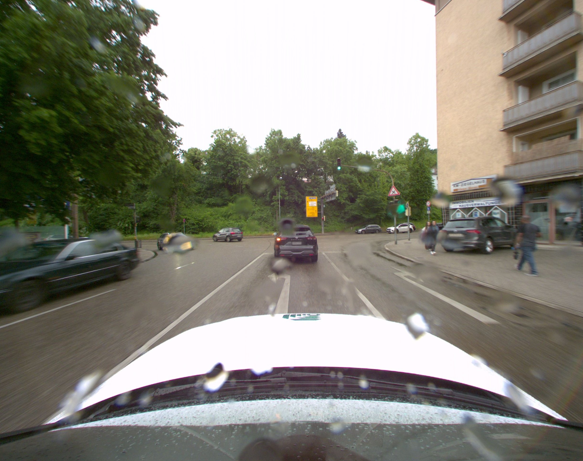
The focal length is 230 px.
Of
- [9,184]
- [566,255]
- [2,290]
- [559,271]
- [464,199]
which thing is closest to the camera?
[2,290]

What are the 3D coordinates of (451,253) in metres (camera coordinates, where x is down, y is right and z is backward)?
(1.04, 7.47, -10.58)

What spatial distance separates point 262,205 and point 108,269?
40.6 metres

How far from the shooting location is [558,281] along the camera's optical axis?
17.9 feet

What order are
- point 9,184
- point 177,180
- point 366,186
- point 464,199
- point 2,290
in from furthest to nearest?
point 366,186
point 177,180
point 464,199
point 9,184
point 2,290

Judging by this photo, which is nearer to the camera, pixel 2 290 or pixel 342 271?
pixel 2 290

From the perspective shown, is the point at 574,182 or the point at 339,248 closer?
the point at 574,182

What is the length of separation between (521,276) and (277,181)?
37.6 meters

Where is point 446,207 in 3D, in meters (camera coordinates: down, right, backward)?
(-1.56, 10.64, -15.47)

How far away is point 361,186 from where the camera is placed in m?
50.2

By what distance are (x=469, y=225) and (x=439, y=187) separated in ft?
23.5

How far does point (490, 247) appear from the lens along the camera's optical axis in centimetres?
981

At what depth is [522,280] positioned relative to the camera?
5.73m

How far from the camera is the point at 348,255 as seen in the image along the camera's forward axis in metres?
12.0

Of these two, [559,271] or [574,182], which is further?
[574,182]

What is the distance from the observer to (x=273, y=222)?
4259 centimetres

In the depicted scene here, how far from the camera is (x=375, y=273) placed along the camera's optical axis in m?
7.33

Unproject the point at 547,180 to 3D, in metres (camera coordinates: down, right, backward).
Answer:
(-2.28, 11.73, -10.19)

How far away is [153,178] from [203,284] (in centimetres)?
784

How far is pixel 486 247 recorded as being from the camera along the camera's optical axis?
9.62 metres

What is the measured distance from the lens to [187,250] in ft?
61.2

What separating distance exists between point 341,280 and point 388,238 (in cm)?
2097

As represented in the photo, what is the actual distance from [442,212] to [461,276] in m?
11.0
